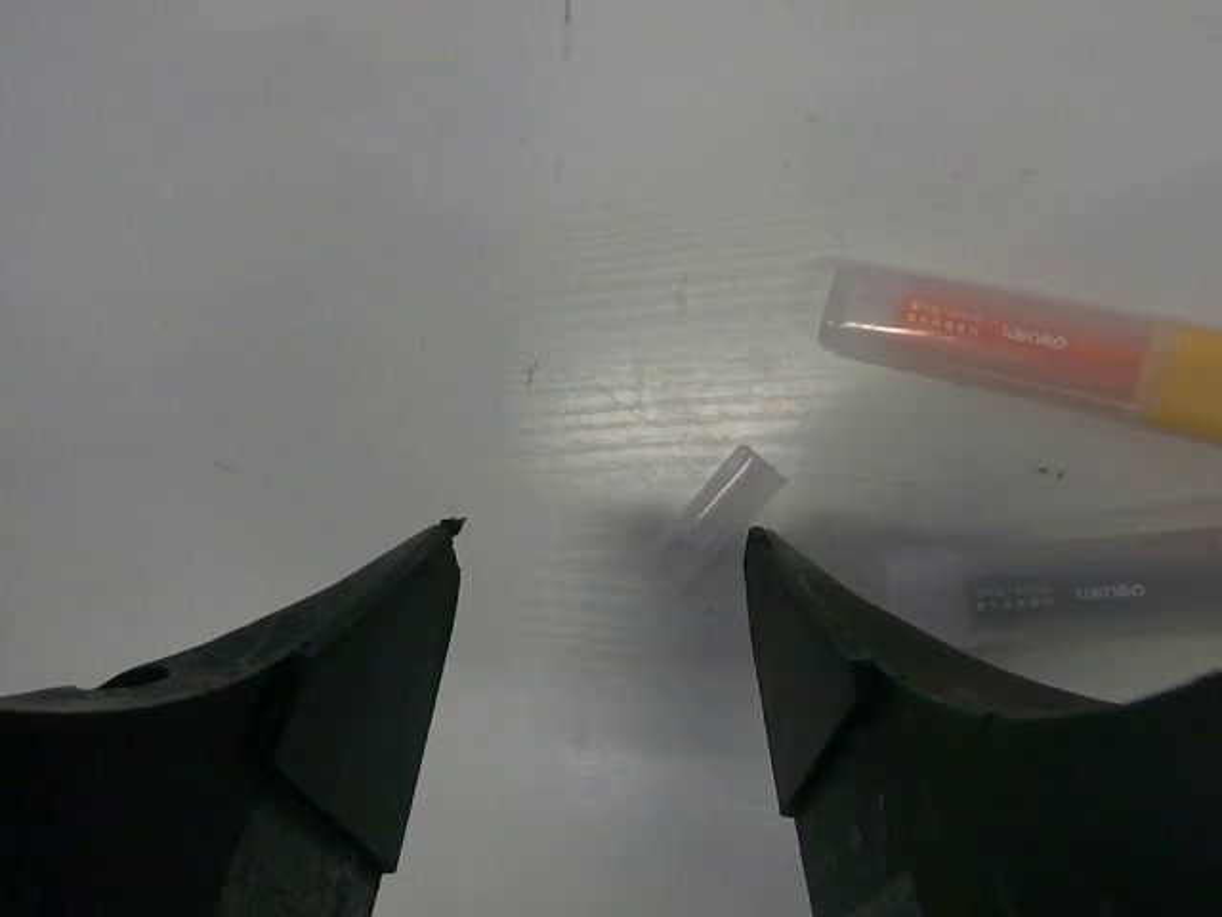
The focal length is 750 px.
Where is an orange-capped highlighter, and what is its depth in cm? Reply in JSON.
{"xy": [1148, 371], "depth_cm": 16.8}
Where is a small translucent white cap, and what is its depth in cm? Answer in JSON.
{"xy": [711, 526], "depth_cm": 21.0}
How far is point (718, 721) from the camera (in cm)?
21.0
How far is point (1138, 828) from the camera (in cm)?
3.9
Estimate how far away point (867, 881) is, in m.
0.076
